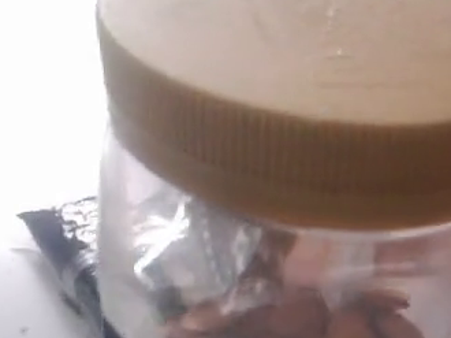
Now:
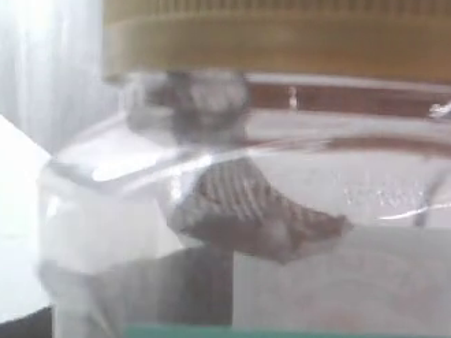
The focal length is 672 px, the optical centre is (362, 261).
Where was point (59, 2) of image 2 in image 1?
out of view
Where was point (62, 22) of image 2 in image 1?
out of view
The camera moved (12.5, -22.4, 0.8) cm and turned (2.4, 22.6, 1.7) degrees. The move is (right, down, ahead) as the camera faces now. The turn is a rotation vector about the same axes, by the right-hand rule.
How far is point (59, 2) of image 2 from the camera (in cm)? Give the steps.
In image 1: out of view, so can't triangulate
Estimated depth ~ 86.1 cm
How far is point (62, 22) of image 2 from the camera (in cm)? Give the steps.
In image 1: out of view, so can't triangulate
Estimated depth ~ 87.0 cm
